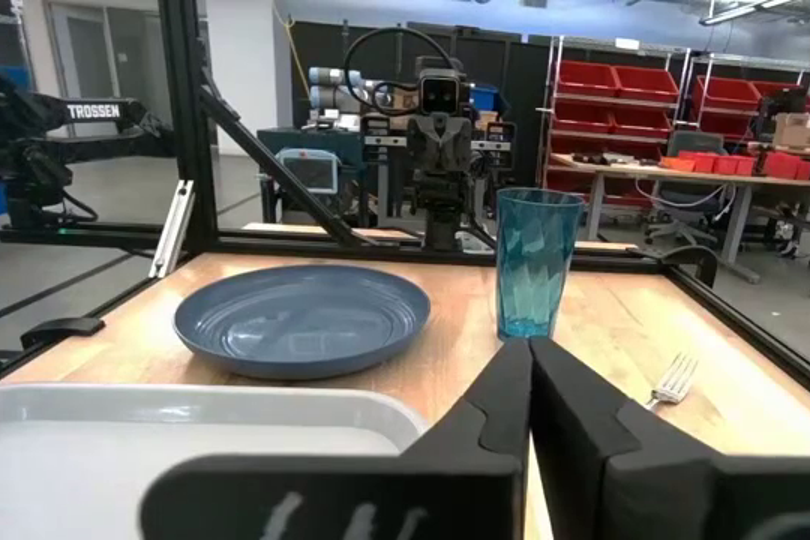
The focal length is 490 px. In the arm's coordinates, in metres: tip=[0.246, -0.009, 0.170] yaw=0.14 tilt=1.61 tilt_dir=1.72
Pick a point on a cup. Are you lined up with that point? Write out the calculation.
Cup: pixel (536, 261)
Where the gripper would land if it went straight down: below the image
Offset right in the image ~ 0.050 m
Offset up in the image ~ 0.356 m
Image right, in the arm's axes = (cos(yaw), sin(yaw)) = (cos(0.14), sin(0.14)) = (0.990, 0.140)
Image up, in the arm's axes = (-sin(yaw), cos(yaw)) = (-0.140, 0.990)
Move = offset right * image right + offset up * image up = 0.050 * (0.990, 0.140) + 0.356 * (-0.140, 0.990) = (0.000, 0.359) m
New position = tip + move = (0.246, -0.009) + (0.000, 0.359) = (0.246, 0.350) m
Length of the move = sqrt(0.000**2 + 0.359**2) = 0.359 m
Lined up (within 0.02 m)? 0.359 >= 0.02, so no
